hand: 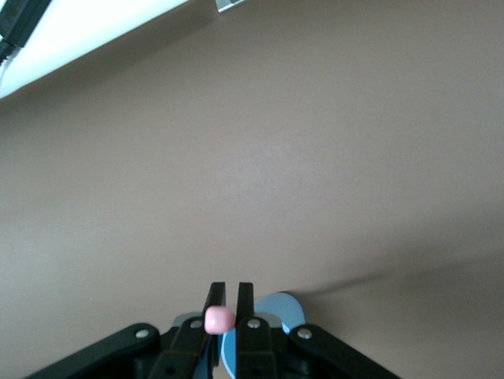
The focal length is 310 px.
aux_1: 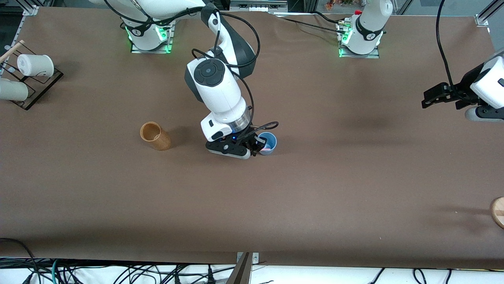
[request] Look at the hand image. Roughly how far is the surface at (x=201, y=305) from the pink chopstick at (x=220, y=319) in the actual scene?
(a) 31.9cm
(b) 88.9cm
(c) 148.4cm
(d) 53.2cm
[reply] (a) 31.9cm
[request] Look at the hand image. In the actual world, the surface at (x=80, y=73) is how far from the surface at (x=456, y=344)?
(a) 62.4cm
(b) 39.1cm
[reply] (a) 62.4cm
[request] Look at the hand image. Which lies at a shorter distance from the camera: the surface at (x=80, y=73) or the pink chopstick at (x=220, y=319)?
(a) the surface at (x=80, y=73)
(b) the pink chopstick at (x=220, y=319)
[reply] (b) the pink chopstick at (x=220, y=319)
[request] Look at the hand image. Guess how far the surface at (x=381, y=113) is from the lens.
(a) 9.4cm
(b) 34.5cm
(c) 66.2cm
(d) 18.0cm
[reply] (b) 34.5cm
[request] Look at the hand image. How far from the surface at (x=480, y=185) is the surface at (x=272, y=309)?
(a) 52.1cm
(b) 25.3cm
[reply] (b) 25.3cm
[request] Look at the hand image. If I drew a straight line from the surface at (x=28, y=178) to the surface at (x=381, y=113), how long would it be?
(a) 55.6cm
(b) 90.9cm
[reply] (a) 55.6cm
